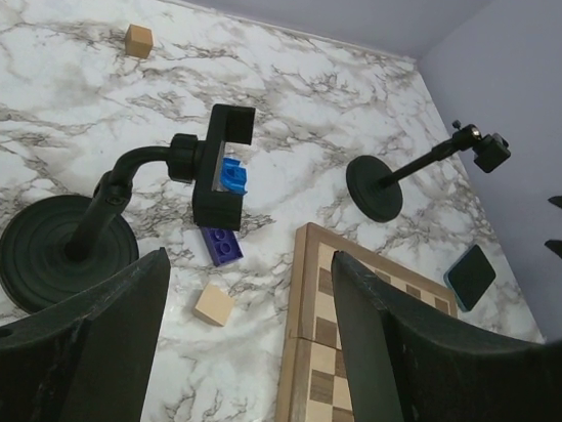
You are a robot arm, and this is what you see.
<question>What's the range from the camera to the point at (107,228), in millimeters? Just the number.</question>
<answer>358</answer>
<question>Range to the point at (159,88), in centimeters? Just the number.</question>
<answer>47.3</answer>
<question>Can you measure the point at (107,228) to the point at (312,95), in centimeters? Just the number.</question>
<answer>41.1</answer>
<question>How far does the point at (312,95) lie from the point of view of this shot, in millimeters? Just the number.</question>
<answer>649</answer>
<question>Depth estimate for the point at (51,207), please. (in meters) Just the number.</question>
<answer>0.337</answer>
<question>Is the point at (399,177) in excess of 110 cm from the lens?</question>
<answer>no</answer>
